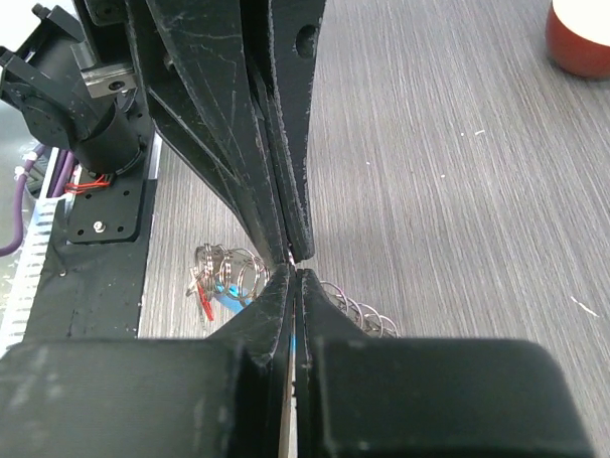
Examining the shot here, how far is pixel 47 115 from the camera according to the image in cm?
29.5

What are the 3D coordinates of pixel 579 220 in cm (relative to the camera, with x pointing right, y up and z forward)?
(24.3, 0.7, 34.8)

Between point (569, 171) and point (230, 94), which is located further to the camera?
point (569, 171)

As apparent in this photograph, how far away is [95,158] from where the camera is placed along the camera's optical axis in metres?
0.37

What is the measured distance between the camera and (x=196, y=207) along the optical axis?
0.39 meters

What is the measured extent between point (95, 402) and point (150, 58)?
11.7 centimetres

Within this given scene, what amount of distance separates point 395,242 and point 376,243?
1.6 centimetres

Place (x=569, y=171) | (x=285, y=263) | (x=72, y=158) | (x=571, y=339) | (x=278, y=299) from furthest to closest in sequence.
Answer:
1. (x=72, y=158)
2. (x=569, y=171)
3. (x=571, y=339)
4. (x=285, y=263)
5. (x=278, y=299)

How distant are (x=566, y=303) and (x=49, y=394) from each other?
0.37 meters

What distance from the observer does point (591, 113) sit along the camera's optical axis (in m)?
0.40

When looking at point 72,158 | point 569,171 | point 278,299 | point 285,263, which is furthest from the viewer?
point 72,158

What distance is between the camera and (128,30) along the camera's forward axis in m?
0.12

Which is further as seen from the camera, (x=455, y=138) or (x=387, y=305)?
(x=455, y=138)

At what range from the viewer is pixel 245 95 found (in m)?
0.11

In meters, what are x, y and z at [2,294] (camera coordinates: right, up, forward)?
(-0.282, -0.061, 0.360)

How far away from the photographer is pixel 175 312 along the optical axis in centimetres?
34.2

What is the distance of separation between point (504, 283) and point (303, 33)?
0.970ft

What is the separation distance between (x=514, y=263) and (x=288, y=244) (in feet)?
0.88

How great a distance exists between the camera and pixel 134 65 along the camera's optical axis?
13.7 cm

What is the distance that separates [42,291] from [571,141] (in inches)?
20.53

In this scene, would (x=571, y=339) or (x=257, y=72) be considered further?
(x=571, y=339)

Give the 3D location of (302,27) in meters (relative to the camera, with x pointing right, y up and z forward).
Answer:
(-0.001, 0.054, 0.105)

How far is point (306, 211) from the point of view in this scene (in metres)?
0.14
